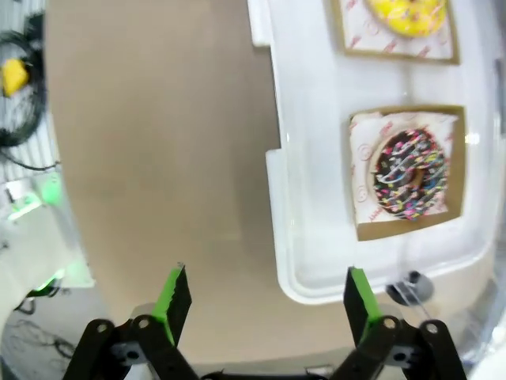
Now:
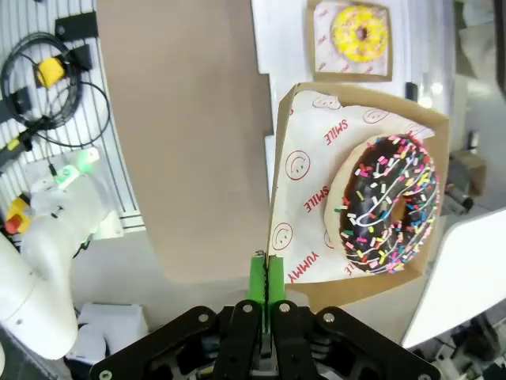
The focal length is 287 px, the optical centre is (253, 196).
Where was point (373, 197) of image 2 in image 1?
moved
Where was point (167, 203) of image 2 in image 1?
[123, 253]
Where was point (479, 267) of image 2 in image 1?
out of view
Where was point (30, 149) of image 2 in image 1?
out of view
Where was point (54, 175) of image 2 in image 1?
[12, 202]
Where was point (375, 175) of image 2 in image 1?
moved
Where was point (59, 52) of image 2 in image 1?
[24, 53]
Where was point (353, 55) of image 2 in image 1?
[402, 19]
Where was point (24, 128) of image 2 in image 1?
out of view
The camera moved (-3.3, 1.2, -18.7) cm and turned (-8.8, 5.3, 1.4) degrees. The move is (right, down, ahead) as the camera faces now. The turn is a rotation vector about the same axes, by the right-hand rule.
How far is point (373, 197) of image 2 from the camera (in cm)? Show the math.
Match in image 1: it moved, so can't triangulate
Depth by eye ≈ 15.8 cm
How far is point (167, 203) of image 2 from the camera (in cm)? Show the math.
Match in image 1: (123, 253)
Lens distortion: too large to triangulate
Depth by eye ≈ 50.5 cm
